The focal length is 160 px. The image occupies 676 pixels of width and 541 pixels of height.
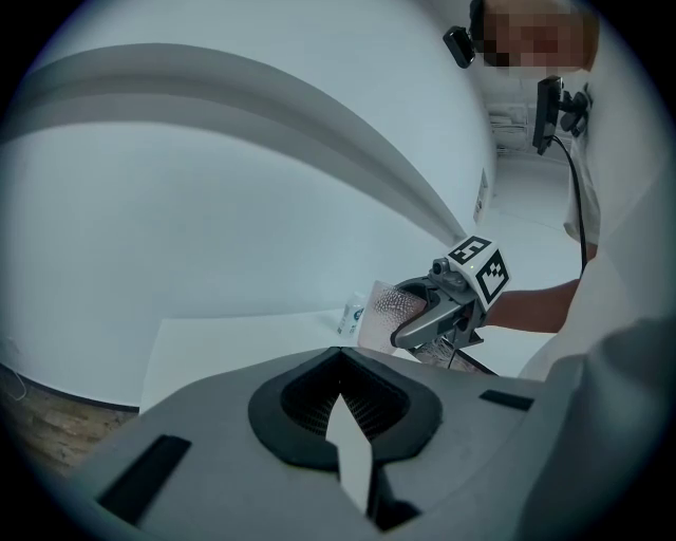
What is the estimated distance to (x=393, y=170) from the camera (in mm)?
660

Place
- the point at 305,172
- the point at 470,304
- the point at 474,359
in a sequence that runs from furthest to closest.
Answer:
1. the point at 474,359
2. the point at 305,172
3. the point at 470,304

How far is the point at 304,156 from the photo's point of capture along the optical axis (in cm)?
46.9

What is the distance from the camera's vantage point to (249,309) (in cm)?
54.6

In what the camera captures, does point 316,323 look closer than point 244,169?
No

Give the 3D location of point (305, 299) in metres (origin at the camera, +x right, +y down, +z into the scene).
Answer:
(-0.148, 0.128, 0.679)

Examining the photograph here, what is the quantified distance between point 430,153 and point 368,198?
38.2cm

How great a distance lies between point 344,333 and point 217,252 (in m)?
0.52

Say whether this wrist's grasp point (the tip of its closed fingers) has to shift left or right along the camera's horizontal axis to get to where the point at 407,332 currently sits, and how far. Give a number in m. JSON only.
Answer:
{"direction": "right", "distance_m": 0.069}

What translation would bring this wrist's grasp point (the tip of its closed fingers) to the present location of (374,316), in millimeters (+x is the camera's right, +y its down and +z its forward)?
(38, 8, 95)

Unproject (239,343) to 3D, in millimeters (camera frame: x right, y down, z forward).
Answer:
(-292, 214, 395)

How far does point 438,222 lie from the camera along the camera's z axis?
1140 mm

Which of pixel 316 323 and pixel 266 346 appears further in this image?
pixel 316 323

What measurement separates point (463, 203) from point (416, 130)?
0.79 m

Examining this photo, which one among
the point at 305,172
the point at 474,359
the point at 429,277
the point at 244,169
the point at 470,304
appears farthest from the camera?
the point at 474,359

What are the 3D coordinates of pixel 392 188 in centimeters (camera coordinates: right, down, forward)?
(26.6, -41.5, 73.7)

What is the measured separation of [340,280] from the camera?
75.7 centimetres

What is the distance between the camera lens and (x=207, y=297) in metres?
0.45

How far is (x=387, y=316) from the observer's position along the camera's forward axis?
0.20 m

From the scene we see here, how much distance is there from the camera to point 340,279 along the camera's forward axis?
75.4cm

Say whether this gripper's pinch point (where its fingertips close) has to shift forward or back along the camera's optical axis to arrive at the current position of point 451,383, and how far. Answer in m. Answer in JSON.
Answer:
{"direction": "back", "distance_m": 0.058}

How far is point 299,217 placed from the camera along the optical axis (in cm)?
54.0

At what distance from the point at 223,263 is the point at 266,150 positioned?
0.38 meters

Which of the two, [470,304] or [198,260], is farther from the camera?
[198,260]

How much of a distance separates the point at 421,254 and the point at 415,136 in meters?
0.82

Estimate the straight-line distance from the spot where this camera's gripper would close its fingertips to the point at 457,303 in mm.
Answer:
148
